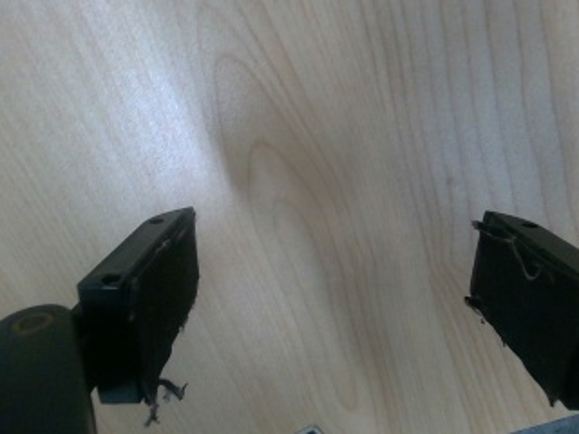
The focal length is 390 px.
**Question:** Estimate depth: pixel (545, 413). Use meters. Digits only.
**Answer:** 0.181

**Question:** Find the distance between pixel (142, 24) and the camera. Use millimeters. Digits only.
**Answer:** 121

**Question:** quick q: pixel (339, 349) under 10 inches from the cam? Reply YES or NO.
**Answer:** YES

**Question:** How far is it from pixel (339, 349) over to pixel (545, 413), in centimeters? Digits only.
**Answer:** 10.7

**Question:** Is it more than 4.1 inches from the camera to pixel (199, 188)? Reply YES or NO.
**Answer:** YES

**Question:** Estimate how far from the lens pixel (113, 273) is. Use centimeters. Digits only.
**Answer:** 6.9

